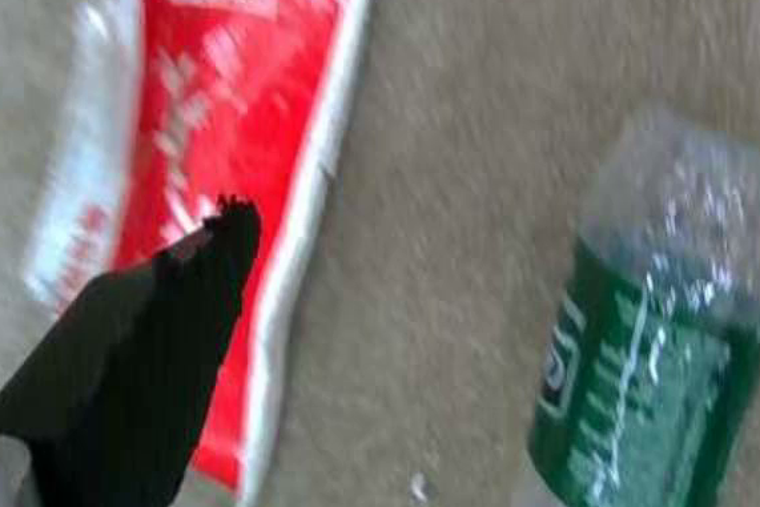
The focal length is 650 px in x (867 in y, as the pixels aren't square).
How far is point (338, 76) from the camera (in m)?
0.228
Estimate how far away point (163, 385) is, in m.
0.091
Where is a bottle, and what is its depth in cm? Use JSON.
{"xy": [664, 334], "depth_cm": 16.8}
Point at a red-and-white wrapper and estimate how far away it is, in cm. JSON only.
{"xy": [216, 57], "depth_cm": 22.8}
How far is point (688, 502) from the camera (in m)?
0.177
